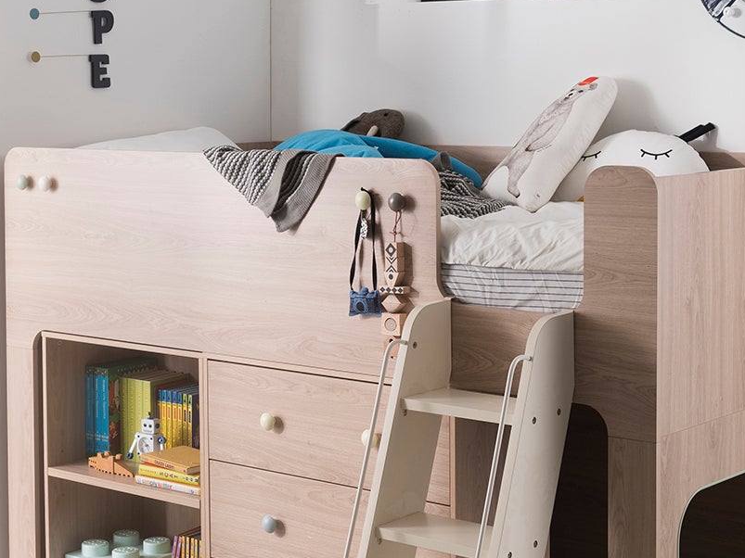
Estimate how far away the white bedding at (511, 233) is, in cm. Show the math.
Opposite edges: (440, 237), (583, 237)
Real size ≈ 26.3 cm
Size in the image = 583 − 440 = 143 px
Focal length ≈ 1480 px
Distance from the camera = focal length × real size / size in the image = 1480 × 26.3 / 143 = 272.2 cm
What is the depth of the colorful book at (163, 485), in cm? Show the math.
Opposite edges: (135, 479), (200, 491)
Real size ≈ 15.1 cm
Size in the image = √((200 − 135)² + (491 − 479)²) = 66 px
Distance from the camera = focal length × real size / size in the image = 1480 × 15.1 / 66 = 338.6 cm
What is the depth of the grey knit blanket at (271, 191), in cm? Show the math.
Opposite edges: (203, 151), (334, 158)
Real size ≈ 26.2 cm
Size in the image = √((334 − 203)² + (158 − 151)²) = 131 px
Distance from the camera = focal length × real size / size in the image = 1480 × 26.2 / 131 = 296.0 cm
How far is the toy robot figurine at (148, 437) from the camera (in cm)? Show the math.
Opposite edges: (147, 415), (147, 453)
Real size ≈ 8.9 cm
Size in the image = 453 − 415 = 38 px
Distance from the camera = focal length × real size / size in the image = 1480 × 8.9 / 38 = 346.6 cm
